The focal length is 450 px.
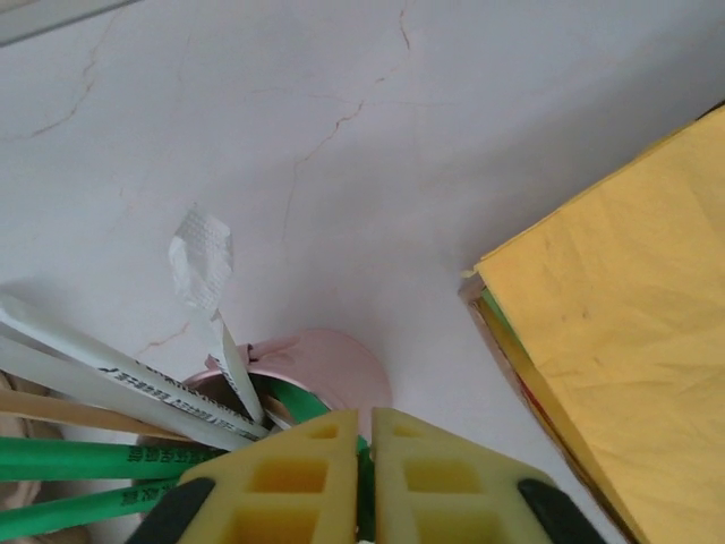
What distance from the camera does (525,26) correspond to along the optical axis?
26.3 cm

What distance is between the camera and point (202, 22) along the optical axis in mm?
294

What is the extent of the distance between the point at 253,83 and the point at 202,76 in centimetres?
3.6

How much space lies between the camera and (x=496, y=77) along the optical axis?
26.5cm

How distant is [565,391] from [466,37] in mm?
209

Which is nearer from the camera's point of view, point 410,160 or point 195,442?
point 195,442

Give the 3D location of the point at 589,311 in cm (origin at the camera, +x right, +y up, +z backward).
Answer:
(10.7, -1.8, -20.6)

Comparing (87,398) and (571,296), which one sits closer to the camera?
(87,398)

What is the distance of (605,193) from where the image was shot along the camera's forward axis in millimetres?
201

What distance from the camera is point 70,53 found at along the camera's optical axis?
1.010 ft

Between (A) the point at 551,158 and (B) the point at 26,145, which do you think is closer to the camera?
(A) the point at 551,158

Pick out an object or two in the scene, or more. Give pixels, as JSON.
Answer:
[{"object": "pink straw cup", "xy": [341, 363]}]

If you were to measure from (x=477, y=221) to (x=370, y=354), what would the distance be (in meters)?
0.102

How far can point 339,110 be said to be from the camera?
0.915 ft

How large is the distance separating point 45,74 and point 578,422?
0.400 meters

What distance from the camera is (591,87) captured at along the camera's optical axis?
0.843 feet

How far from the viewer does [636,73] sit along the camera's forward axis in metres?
0.253

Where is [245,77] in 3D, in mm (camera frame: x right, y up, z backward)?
(-75, 127, -289)
